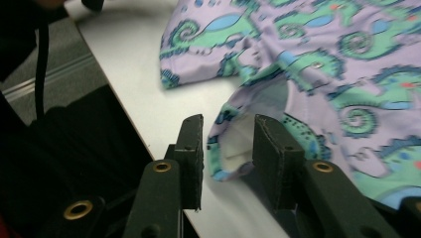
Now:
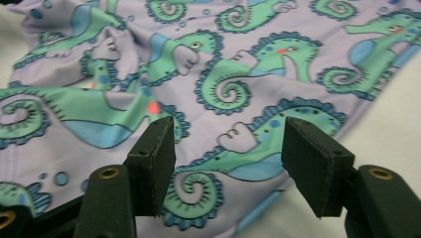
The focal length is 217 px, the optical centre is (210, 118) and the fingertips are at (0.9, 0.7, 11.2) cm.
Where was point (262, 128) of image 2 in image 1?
[391, 157]
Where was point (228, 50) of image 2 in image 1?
[350, 75]
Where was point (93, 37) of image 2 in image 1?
[231, 42]
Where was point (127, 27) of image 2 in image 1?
[262, 38]
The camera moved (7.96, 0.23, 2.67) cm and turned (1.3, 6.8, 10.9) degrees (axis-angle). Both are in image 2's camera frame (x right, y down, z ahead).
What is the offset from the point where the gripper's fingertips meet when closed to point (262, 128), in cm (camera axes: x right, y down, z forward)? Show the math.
Match in image 1: (391, 157)
Lens distortion: small
With the camera's turn undone = (391, 157) rotated by (-1.3, -6.8, -10.9) degrees = (356, 129)
Disparity in x = 356 - 262 = 94 px
Pixels from centre = 356 - 210 = 146 px
Depth = (focal length * move right - pixels from centre * move ahead) / disparity = (217 * 7.96 - 146 * 2.67) / 94 = (1727.32 - 389.82) / 94 = 1337.5 / 94 = 14.2 cm
Right of the camera = (x - centre x) * depth / focal length = (262 - 210) * 14.2 / 217 = 3.4 cm
Down from the camera = (y - centre y) * depth / focal length = (128 - 118) * 14.2 / 217 = 0.7 cm
From the fingertips = (right, down, depth) - fingertips = (3.4, 0.7, 14.2) - (0.9, 0.7, 11.2) = (2.5, 0.0, 3.0) cm
Between the fingers? no
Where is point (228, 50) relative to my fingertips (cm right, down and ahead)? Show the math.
Match in image 1: (350, 75)
Lens distortion: small
With the camera's turn undone = (350, 75) rotated by (-1.3, -6.8, -10.9) degrees = (306, 61)
Disparity in x = 306 - 228 = 78 px
Pixels from centre = 306 - 210 = 96 px
Depth = (focal length * move right - pixels from centre * move ahead) / disparity = (217 * 7.96 - 96 * 2.67) / 78 = (1727.32 - 256.32) / 78 = 1471 / 78 = 18.9 cm
Right of the camera = (x - centre x) * depth / focal length = (228 - 210) * 18.9 / 217 = 1.6 cm
Down from the camera = (y - centre y) * depth / focal length = (50 - 118) * 18.9 / 217 = -5.9 cm
From the fingertips = (right, down, depth) - fingertips = (1.6, -5.9, 18.9) - (0.9, 0.7, 11.2) = (0.7, -6.6, 7.7) cm
Between the fingers? no
